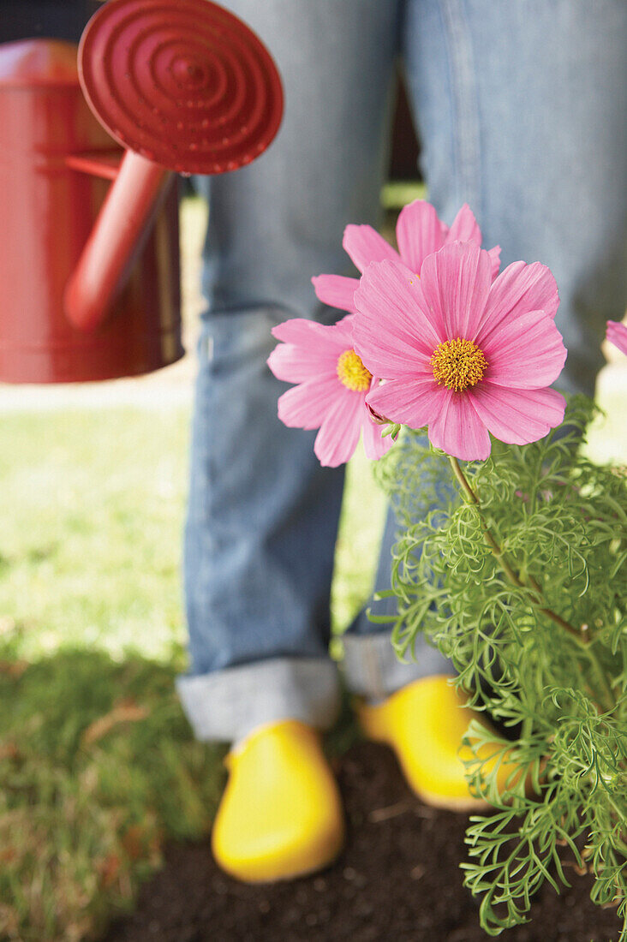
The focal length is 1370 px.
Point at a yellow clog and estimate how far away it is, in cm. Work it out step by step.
Location: (429, 741)
Opposite edges: (397, 691), (474, 808)
Span in the image = √((474 - 397)² + (808 - 691)²) = 140 px
Real span ≈ 12.6 cm
Distance from the camera = focal length · real span / span in the image = 1370 · 12.6 / 140 = 123.3 cm
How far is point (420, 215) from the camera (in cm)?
74.3
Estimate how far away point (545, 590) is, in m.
0.775
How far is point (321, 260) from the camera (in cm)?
120.2
